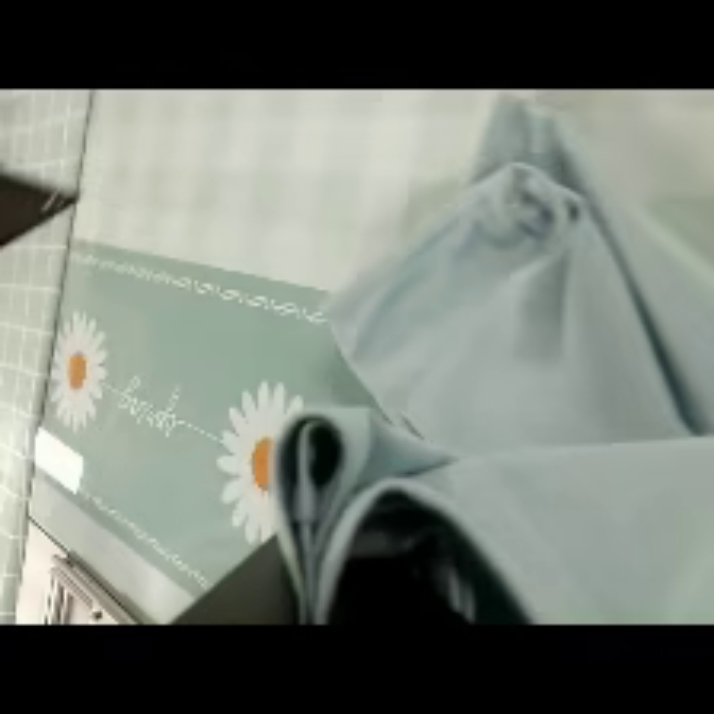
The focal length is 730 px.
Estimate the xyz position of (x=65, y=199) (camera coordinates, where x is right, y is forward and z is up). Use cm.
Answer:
(-26.9, 80.3, 21.7)

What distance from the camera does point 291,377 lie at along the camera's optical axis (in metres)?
0.525

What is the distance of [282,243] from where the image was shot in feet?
1.761

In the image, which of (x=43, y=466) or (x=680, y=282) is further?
(x=43, y=466)

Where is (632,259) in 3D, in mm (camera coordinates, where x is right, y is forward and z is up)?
(150, 341, 64)

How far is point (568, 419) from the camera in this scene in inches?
14.30

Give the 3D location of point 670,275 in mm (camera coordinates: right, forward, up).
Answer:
(163, 331, 55)

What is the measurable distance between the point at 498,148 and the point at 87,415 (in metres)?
0.512

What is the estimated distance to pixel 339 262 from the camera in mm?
492

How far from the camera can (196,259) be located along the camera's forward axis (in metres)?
0.618

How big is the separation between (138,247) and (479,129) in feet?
1.235

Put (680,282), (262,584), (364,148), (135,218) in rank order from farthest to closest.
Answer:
(135,218)
(364,148)
(680,282)
(262,584)

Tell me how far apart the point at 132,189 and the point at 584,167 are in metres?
0.464

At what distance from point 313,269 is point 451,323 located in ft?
0.443

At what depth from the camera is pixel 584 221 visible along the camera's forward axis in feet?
1.179

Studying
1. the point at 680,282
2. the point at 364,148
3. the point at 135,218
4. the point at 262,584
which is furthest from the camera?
the point at 135,218

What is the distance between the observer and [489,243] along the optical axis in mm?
396

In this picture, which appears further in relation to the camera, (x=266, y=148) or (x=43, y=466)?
(x=43, y=466)

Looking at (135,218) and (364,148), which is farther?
(135,218)

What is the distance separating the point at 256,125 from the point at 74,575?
19.14 inches

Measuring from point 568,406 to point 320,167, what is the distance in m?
0.251

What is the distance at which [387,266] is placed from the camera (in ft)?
1.447

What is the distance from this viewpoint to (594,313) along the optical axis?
0.354m
